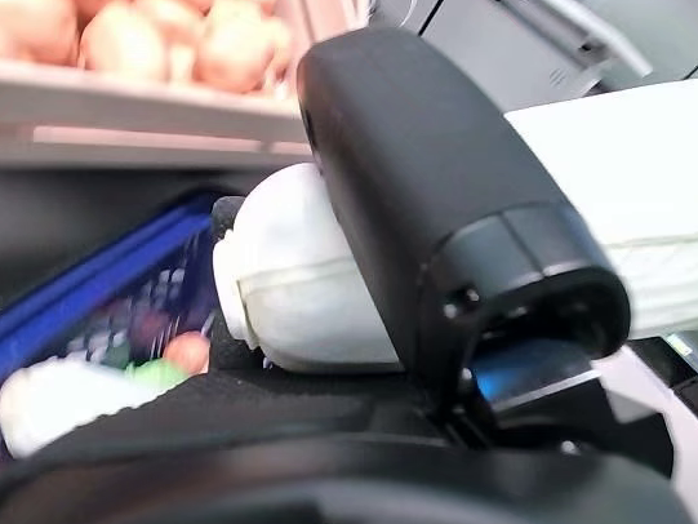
### Estimate how far from the lens the surface at (x=631, y=216) is. Reply in plain English.
Somewhere near 8.9 centimeters.

### Could you estimate how far the surface at (x=586, y=85) is from the camera? Reply in plain English.
Roughly 123.0 centimeters from the viewpoint.

### How far into the scene is the surface at (x=92, y=212), counting from the camera? Reply in plain English.
Around 39.8 centimeters.

### If you measured straight from the surface at (x=579, y=161) to the white stalk near (x=298, y=285) with a ruler, what would you get? Reply in plain English.
Approximately 7.2 centimeters.

### What's the as-the-crow-flies distance from the surface at (x=92, y=212) to the surface at (x=599, y=145)? Reply in plain English.
44.4 centimeters

### Depth reading at the white stalk near (x=298, y=285)? Reply in plain English.
Maybe 9.4 centimeters.

